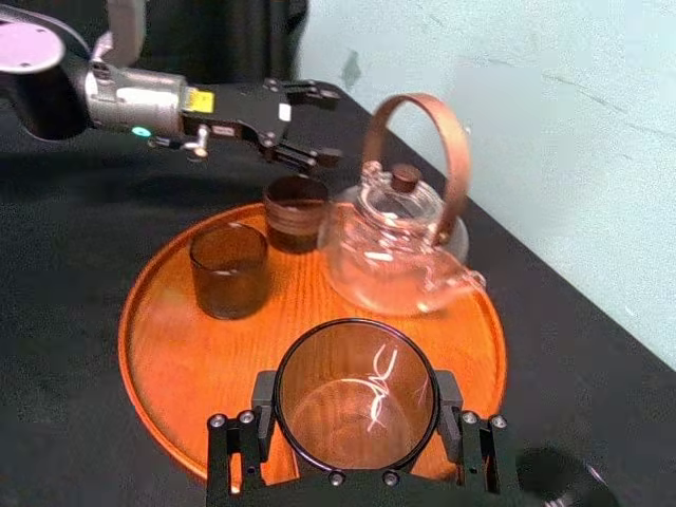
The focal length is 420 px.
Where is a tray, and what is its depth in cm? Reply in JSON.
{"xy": [191, 364], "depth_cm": 32.9}
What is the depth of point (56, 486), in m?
0.258
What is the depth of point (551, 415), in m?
0.331
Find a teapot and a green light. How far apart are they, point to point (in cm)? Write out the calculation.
Teapot: at (393, 238), depth ≈ 35.6 cm
Green light: at (139, 131), depth ≈ 37.8 cm
Gap in the image plane ≈ 24.9 cm
Depth gap = 37.8 - 35.6 = 2.2 cm
Total distance = √(gap in the image plane² + depth gap²) = √(24.9² + 2.2²) = 25.0 cm
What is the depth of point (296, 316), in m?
0.382
